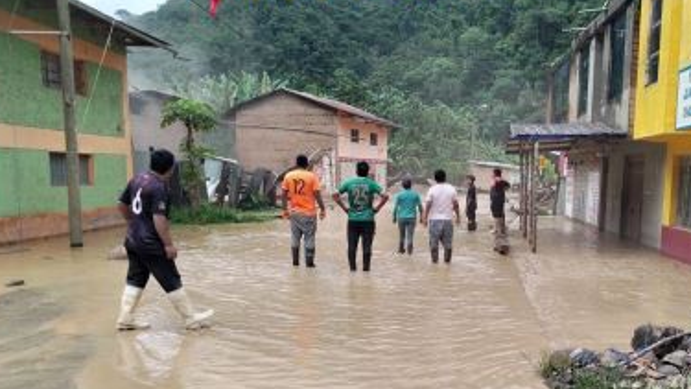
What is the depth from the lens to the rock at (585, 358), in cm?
589.6
